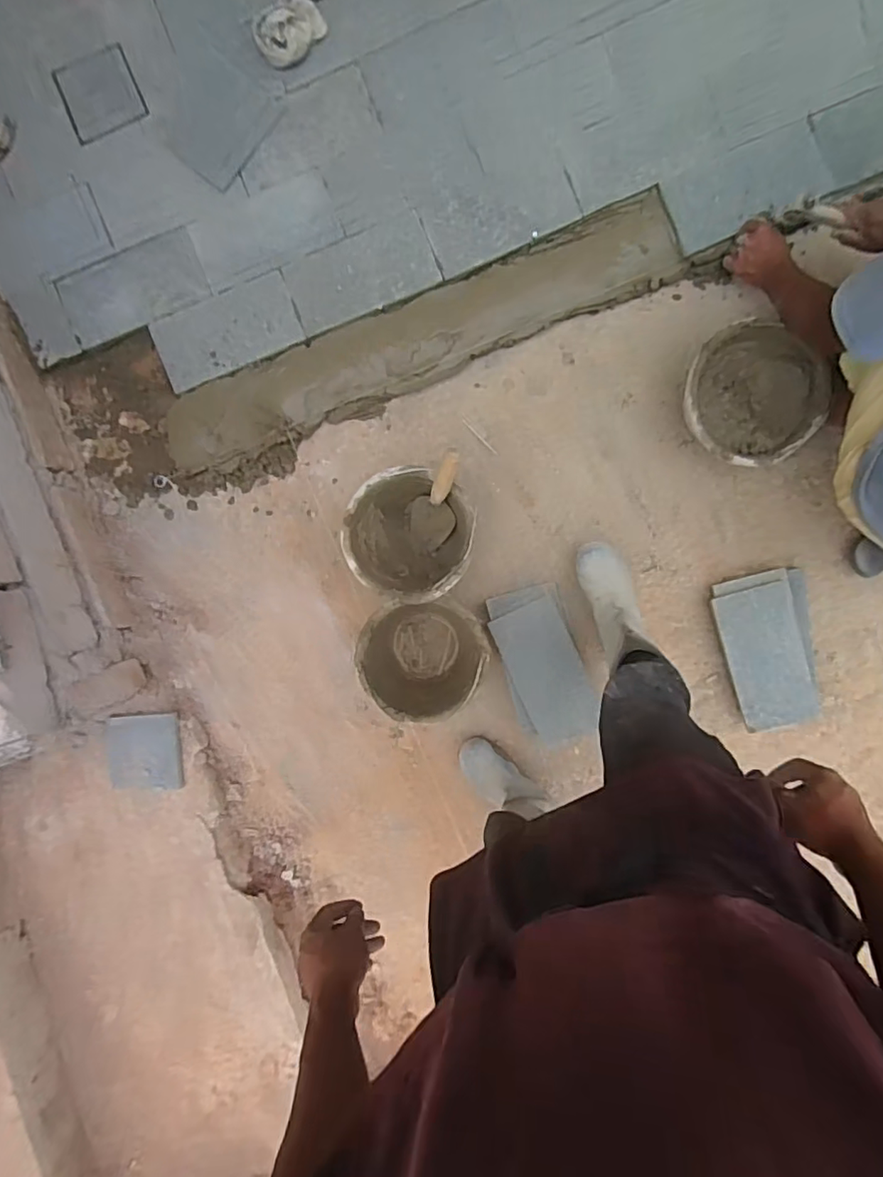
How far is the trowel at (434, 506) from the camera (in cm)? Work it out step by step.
Edges: (443, 457), (439, 548)
Physical size ≈ 18.0 cm
Size in the image = sqrt((443 - 439)^2 + (548 - 457)^2) = 91 px
Focal length ≈ 570 px
Distance from the camera = focal length * physical size / size in the image = 570 * 18.0 / 91 = 112.7 cm
